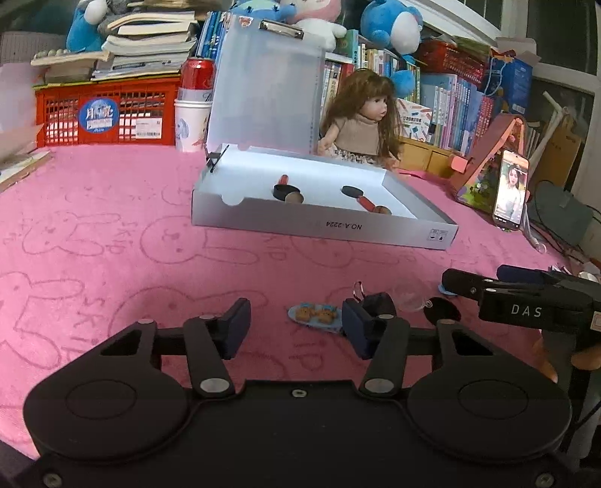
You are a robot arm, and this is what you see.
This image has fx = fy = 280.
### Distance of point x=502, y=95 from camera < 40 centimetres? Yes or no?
No

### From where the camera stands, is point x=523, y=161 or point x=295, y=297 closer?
Point x=295, y=297

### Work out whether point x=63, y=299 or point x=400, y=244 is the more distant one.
Point x=400, y=244

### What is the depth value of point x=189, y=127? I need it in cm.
47.6 centimetres

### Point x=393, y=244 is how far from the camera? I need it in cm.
30.3 centimetres

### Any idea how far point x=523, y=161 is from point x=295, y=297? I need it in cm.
60.4 centimetres

